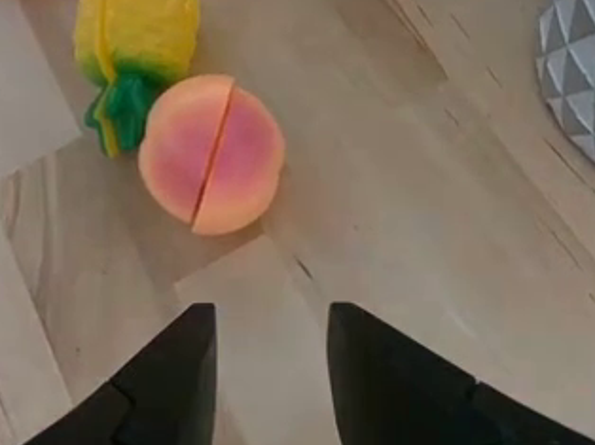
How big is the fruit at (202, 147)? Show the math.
Actual span ≈ 5.0 cm
Endpoints: (153, 109), (270, 199)
Apparent span = √((270 - 153)² + (199 - 109)²) = 148 px
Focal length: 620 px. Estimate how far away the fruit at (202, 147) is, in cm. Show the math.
Depth = focal length · actual span / apparent span = 620 · 5.0 / 148 = 20.9 cm
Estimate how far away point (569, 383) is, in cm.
19.7
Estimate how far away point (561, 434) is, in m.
0.063
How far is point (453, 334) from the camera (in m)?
0.209
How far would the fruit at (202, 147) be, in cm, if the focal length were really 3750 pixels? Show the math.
Depth = focal length · actual span / apparent span = 3750 · 5.0 / 148 = 126.7 cm
